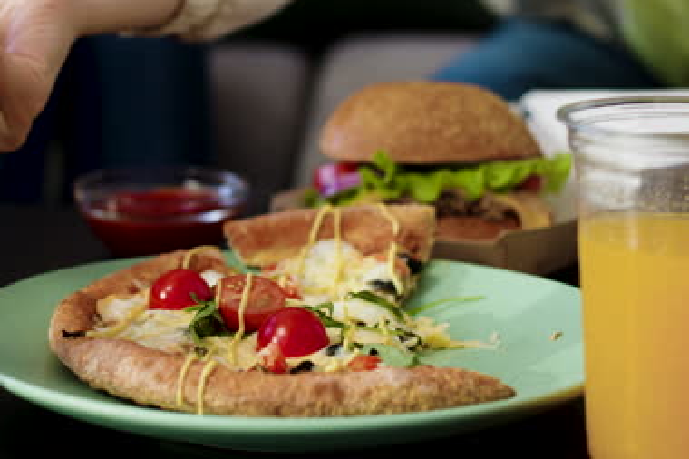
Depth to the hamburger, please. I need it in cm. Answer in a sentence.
I'd estimate 89.7 centimetres.
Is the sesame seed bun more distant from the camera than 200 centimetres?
no
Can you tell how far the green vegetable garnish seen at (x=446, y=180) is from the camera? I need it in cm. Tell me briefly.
89.0 centimetres.
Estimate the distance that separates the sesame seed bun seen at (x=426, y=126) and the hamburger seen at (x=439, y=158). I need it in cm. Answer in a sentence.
They're about 2.3 centimetres apart.
